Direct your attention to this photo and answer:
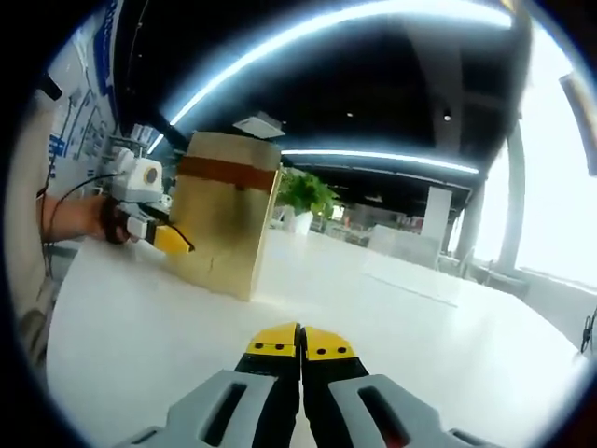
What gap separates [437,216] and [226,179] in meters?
5.58

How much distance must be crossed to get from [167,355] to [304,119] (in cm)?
409.7

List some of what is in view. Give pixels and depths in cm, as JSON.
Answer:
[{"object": "white table", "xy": [419, 318], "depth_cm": 25.8}, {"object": "tan cardboard mask box", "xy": [224, 215], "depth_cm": 20.1}, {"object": "potted plant", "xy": [303, 196], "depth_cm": 92.0}]

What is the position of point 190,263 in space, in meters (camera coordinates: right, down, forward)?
(-0.140, 0.041, 0.207)

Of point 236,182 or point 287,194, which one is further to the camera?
point 287,194

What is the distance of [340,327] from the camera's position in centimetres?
20.3

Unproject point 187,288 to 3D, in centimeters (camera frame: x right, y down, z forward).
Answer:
(-13.6, 6.7, 18.8)

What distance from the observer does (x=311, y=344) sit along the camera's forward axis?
84 millimetres

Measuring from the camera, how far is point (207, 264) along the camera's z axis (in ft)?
0.68

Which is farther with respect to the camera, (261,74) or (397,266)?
(261,74)

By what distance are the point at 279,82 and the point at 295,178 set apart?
8.713 feet

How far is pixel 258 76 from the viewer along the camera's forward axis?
2387 millimetres

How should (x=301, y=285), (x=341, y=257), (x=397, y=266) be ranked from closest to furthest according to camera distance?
(x=301, y=285) < (x=341, y=257) < (x=397, y=266)

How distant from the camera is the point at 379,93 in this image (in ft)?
7.43

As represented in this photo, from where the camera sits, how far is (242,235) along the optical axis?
0.672 ft

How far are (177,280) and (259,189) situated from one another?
149mm

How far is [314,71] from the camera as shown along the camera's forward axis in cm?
214.4

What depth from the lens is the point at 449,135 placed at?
2.49 meters
